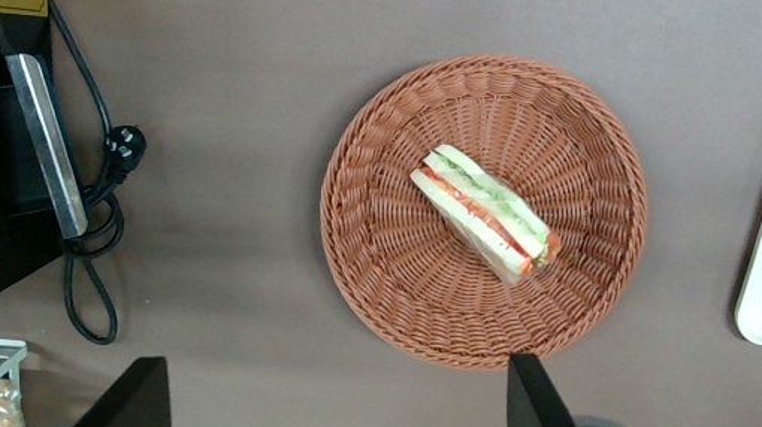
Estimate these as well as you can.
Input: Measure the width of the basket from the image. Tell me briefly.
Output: Close to 293 millimetres.
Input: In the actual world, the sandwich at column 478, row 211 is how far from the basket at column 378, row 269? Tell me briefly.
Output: 128 millimetres
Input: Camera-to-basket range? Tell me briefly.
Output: Estimated at 567 millimetres.
